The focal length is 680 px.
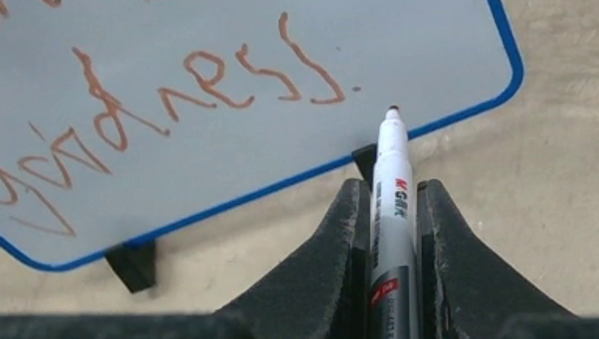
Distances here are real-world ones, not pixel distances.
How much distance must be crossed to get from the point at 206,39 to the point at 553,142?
0.18 metres

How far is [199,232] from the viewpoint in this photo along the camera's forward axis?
411 mm

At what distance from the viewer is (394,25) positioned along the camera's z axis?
30.0 cm

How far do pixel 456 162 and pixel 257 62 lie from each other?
0.12 metres

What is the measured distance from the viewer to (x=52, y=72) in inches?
12.62

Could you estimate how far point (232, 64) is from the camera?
31.6cm

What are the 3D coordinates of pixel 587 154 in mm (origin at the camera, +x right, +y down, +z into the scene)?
(146, -7, 326)

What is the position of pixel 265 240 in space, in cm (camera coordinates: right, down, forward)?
(-1.8, 3.9, 38.9)

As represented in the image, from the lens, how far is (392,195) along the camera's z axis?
5.81 inches

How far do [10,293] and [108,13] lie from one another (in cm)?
23.4

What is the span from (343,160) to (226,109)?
6.8 centimetres

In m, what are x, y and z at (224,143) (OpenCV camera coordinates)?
(-0.036, -0.014, 0.351)

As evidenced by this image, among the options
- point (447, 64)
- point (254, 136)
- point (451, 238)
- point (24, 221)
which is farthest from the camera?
point (24, 221)

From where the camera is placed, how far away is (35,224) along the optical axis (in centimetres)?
39.1

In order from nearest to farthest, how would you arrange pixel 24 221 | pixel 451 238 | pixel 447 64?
pixel 451 238 < pixel 447 64 < pixel 24 221

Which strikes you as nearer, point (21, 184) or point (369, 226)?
point (369, 226)

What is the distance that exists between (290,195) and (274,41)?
0.370ft

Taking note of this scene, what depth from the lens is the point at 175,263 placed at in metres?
0.41

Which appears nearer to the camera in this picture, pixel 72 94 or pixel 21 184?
pixel 72 94

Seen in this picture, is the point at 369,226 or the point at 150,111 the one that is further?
the point at 150,111

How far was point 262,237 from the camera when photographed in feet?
1.29

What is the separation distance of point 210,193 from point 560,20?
0.22m

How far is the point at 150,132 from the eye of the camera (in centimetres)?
34.6
